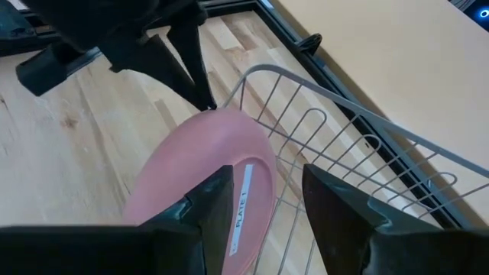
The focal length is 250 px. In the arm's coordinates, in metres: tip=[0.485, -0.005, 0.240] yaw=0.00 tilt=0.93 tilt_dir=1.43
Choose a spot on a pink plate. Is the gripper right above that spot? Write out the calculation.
Pink plate: pixel (219, 138)
Going straight down, the gripper lands at: (214, 250)
Offset right in the picture ≈ -0.016 m (as if seen from straight overhead; perspective puts the point's pixel right of the landing spot)
Offset up in the picture ≈ 0.059 m
Picture right, in the arm's axes = (cos(yaw), sin(yaw)) = (cos(0.00), sin(0.00)) = (1.000, 0.000)
Picture up, in the arm's axes = (-sin(yaw), cos(yaw)) = (0.000, 1.000)
Move = offset right * picture right + offset up * picture up = -0.016 * (1.000, 0.000) + 0.059 * (0.000, 1.000) = (-0.016, 0.059) m
Goal = tip + move = (0.485, -0.005) + (-0.016, 0.059) = (0.469, 0.054) m
Distance to move = sqrt((-0.016)^2 + 0.059^2) = 0.061 m
Lined up (within 0.02 m)? 0.061 >= 0.02, so no
